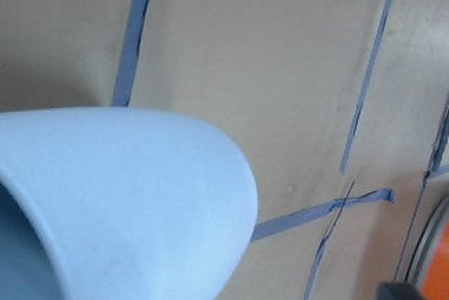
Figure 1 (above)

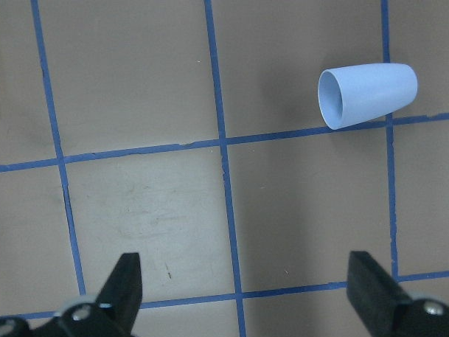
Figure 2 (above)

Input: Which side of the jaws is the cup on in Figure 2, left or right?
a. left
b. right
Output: b
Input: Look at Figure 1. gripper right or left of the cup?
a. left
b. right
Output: b
